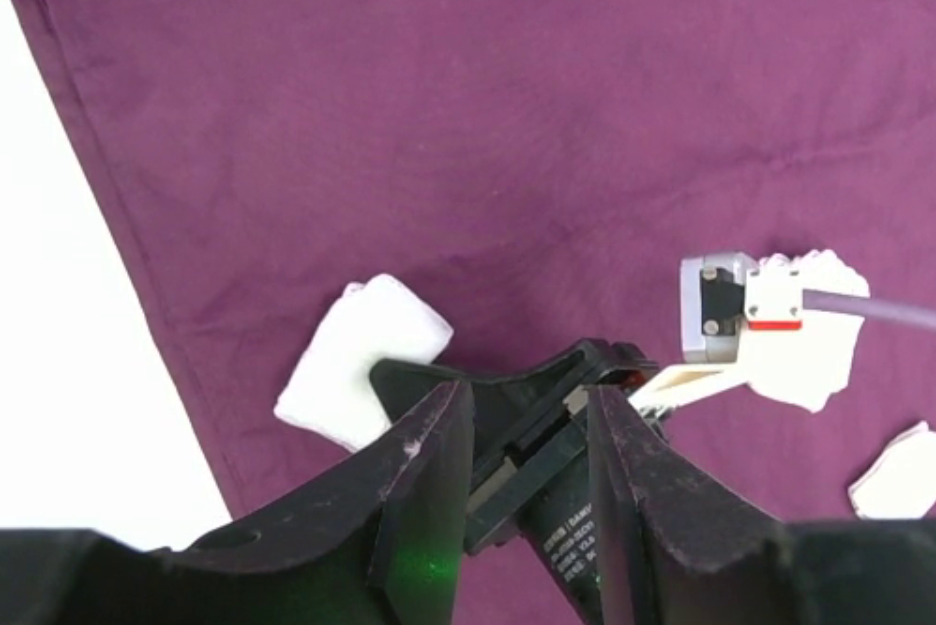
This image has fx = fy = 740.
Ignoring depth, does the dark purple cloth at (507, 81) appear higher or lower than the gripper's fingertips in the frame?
Higher.
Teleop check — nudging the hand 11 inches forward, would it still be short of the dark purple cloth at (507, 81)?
No.
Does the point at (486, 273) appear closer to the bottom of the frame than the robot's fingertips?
No.
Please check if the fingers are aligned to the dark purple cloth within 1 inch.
No.
